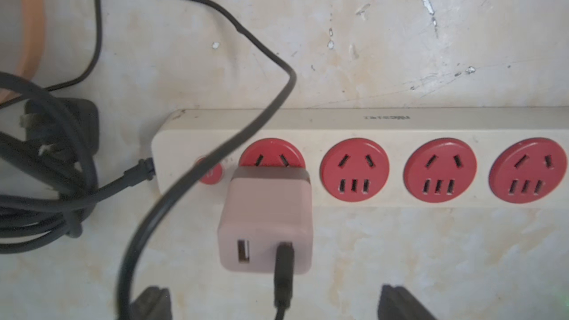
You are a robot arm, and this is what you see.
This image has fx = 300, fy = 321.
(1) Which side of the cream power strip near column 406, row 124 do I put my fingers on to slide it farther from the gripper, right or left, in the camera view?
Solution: left
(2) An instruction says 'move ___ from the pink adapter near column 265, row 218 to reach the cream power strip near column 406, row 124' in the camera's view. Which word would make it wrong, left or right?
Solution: left
